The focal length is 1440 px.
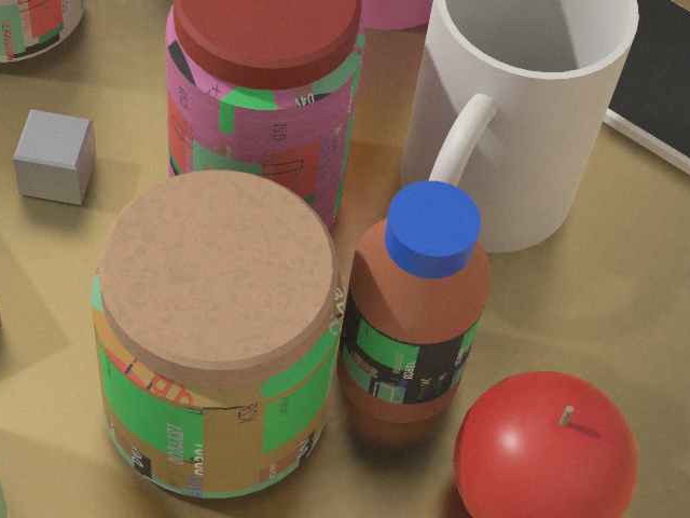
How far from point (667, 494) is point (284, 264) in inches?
6.92

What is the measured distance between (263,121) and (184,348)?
94 millimetres

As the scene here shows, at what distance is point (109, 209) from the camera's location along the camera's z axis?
0.57 meters

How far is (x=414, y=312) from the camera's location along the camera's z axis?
0.47 metres

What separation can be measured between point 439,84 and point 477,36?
0.192 ft

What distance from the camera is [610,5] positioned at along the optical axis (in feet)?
1.74

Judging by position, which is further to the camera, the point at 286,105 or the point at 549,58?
the point at 549,58

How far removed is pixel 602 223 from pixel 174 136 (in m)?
0.18

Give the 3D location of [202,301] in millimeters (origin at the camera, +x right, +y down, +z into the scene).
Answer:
(-44, 13, 444)

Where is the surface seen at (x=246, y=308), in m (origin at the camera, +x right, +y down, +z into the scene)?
(-0.031, 0.015, 0.444)

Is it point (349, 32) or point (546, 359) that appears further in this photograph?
point (546, 359)

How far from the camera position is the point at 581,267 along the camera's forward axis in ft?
1.90

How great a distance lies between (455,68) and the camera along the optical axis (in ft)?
1.66

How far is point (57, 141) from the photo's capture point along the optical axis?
55.8 cm

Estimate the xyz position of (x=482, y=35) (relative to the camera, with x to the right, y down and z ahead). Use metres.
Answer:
(0.055, -0.089, 0.572)

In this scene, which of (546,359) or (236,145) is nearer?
(236,145)

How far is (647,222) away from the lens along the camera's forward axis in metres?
0.59

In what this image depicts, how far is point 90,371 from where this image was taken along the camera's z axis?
53.3 cm

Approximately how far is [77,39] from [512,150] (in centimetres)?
21.0

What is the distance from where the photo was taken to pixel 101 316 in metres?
0.46

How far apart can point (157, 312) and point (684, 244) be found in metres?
0.25
